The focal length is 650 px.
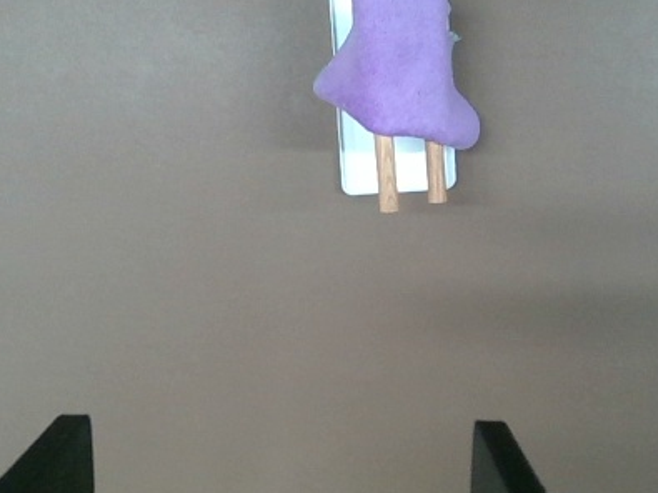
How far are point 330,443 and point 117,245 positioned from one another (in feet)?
0.96

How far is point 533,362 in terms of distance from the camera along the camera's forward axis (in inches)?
24.85

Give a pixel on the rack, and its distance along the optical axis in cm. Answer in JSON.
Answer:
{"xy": [387, 169], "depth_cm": 48.0}

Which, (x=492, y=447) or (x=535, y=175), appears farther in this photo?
(x=535, y=175)

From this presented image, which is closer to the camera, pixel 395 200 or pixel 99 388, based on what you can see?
pixel 395 200

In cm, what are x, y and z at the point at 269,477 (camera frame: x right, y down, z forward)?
(-6.2, 23.6, 67.3)

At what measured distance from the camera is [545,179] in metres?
0.60

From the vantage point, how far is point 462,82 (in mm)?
587

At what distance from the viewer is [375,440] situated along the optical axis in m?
0.66

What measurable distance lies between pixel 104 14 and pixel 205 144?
0.15 m

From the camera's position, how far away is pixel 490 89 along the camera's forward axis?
0.59m

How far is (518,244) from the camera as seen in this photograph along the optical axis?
611 mm

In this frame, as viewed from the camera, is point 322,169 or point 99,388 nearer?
point 322,169

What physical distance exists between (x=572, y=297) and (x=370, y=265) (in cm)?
19.4

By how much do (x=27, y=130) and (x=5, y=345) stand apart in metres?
0.22

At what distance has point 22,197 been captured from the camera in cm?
63.3

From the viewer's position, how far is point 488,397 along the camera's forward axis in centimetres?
64.1

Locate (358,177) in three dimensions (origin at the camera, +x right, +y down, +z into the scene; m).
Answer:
(0.028, -0.065, 0.601)
